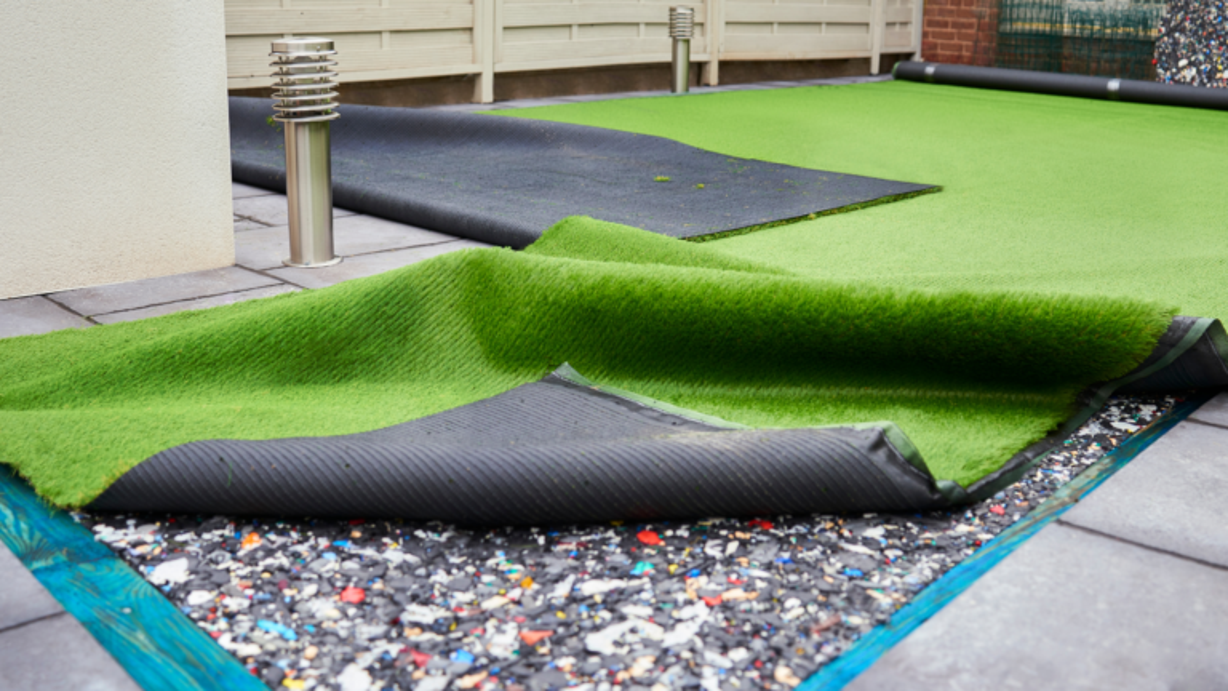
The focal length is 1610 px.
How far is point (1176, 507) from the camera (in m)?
2.126
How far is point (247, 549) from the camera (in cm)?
202.8
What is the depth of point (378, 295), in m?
2.462
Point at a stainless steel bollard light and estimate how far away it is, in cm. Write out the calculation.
Position in the image: (307, 144)
Edges: (303, 39), (312, 266)
Apparent span = √((312 − 303)² + (266 − 39)²) = 227 px
Physical span ≈ 45.0 cm
Distance = focal length × physical span / apparent span = 1610 × 45.0 / 227 = 319.2 cm
